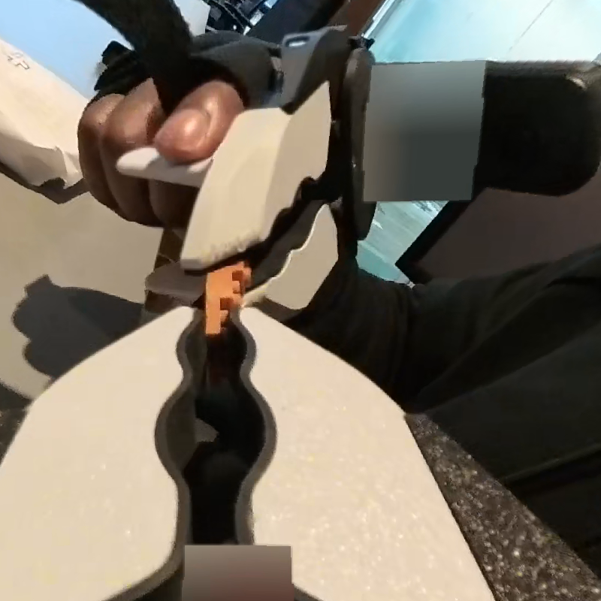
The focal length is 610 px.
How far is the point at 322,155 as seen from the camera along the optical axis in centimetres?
21.6

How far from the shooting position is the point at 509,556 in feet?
0.241

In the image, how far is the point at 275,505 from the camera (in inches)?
3.01

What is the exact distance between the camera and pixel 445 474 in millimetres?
85

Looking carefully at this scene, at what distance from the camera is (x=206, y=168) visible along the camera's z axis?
0.576ft
